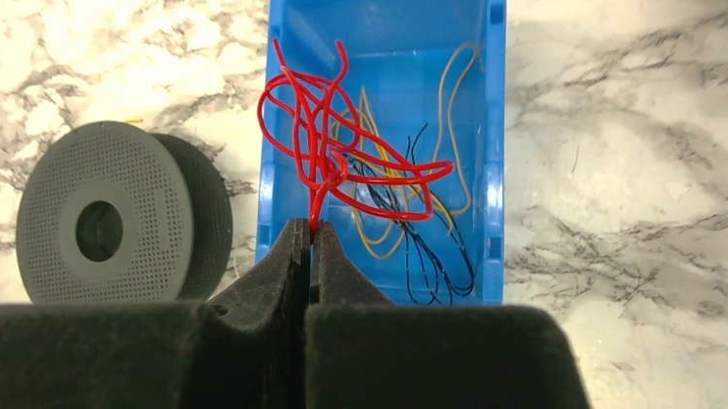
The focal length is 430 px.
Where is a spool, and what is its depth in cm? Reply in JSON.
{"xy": [123, 234], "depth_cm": 39.2}
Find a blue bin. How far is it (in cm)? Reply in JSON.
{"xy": [403, 14], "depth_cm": 30.2}
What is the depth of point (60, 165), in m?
0.395
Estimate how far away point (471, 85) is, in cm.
34.8
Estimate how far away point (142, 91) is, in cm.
45.6
